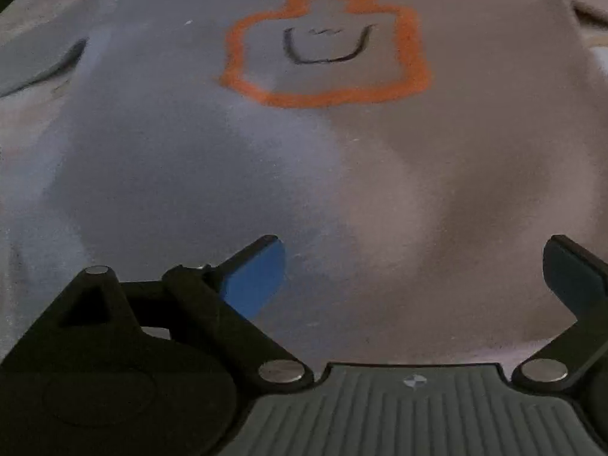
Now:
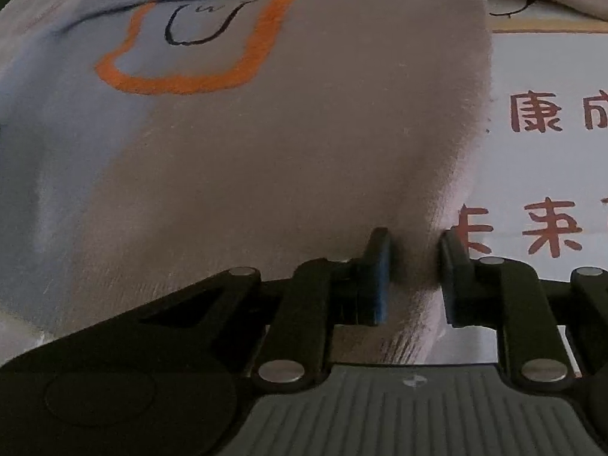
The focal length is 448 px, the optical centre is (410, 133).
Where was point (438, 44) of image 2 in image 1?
[515, 55]
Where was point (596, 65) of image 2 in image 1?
out of view
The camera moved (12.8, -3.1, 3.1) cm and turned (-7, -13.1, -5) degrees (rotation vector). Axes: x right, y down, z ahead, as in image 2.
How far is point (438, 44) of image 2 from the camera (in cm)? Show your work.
Same point in image 1: (515, 55)
Lens distortion: small
With the camera's turn undone = (515, 55) rotated by (7, 13.1, 5) degrees = (647, 3)
Parallax in x = 647 - 438 = 209 px
Pixels from centre = 647 - 410 = 237 px
Depth = (focal length · move right - pixels from centre · move ahead) / parallax = (448 · 12.8 - 237 · 3.1) / 209 = (5734.4 - 734.7) / 209 = 4999.7 / 209 = 23.9 cm
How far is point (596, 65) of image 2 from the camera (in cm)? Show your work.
Same point in image 1: out of view, so can't triangulate
Depth ≈ 22.8 cm
